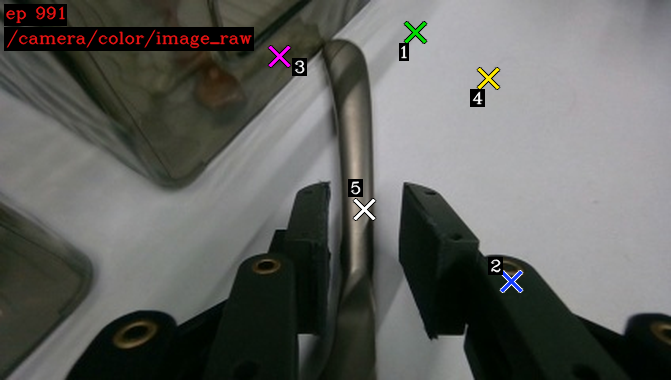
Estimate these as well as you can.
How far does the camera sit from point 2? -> 64 millimetres
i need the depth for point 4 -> 158 millimetres
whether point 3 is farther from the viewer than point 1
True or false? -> false
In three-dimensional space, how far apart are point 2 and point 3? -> 107 millimetres
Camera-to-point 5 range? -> 117 millimetres
